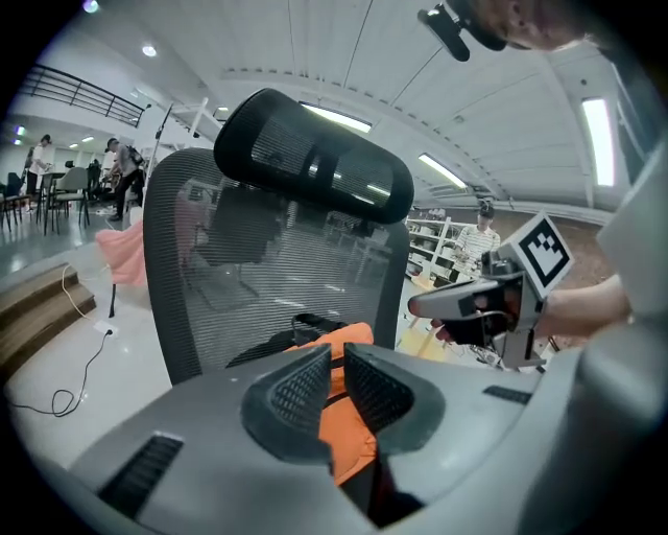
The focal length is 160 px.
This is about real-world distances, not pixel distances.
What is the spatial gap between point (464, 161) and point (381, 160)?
3.24 metres

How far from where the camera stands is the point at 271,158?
200 mm

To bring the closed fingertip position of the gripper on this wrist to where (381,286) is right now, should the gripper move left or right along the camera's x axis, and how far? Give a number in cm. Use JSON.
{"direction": "right", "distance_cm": 10.7}

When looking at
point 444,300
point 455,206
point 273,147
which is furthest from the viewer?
point 455,206

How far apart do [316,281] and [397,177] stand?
27.1 centimetres

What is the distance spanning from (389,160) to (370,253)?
0.691 feet

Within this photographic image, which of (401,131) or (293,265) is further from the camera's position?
(401,131)

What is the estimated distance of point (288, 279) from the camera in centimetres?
28.8

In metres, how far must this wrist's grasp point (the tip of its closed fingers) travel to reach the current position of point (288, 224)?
0.23

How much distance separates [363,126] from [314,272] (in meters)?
2.75

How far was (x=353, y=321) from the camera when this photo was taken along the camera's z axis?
36.1cm

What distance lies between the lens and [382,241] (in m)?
0.38

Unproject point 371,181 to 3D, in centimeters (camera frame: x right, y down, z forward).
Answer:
(6.7, -16.3, 27.8)

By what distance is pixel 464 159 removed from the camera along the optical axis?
200.3 centimetres

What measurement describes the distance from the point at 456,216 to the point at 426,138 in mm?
2630

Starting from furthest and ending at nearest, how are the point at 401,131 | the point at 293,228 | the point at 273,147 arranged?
the point at 401,131, the point at 293,228, the point at 273,147

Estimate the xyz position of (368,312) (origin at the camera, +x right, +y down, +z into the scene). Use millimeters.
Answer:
(82, 118, 380)

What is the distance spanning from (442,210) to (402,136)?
92.34 inches

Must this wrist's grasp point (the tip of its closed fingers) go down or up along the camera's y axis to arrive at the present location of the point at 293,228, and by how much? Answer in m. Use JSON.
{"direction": "up", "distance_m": 0.123}

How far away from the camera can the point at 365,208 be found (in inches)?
12.09

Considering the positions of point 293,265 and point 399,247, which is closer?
point 293,265

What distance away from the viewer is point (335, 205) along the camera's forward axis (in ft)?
0.96

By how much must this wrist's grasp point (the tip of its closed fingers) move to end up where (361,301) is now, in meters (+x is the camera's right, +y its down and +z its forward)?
(0.053, 0.032, 0.259)

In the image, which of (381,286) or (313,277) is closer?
(313,277)

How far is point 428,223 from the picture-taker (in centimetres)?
403.8

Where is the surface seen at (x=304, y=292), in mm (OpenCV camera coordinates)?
(-63, 52, 304)

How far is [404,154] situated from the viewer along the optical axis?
2.85 metres
